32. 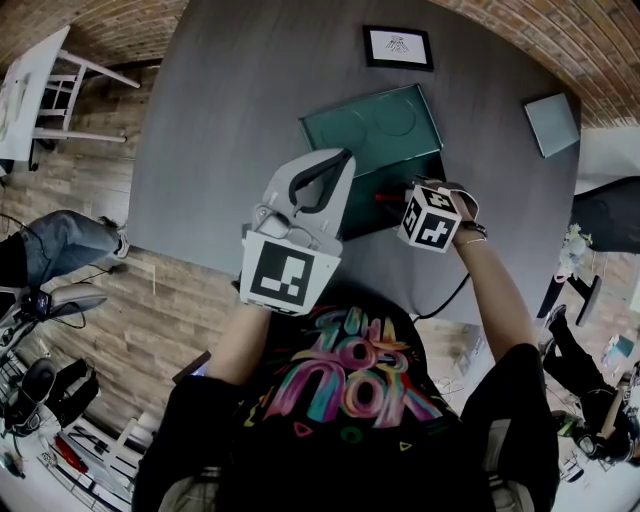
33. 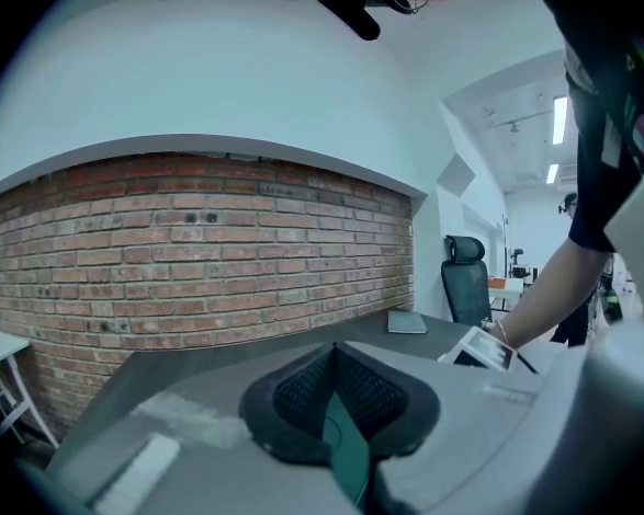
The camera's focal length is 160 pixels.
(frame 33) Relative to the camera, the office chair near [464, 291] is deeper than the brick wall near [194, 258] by 28.2 cm.
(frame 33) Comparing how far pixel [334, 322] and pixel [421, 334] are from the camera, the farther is pixel [334, 322].
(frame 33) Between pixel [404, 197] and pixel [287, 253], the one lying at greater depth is pixel [404, 197].
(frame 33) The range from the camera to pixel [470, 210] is 124.5 cm.
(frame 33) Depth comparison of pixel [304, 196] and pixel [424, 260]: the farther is pixel [424, 260].
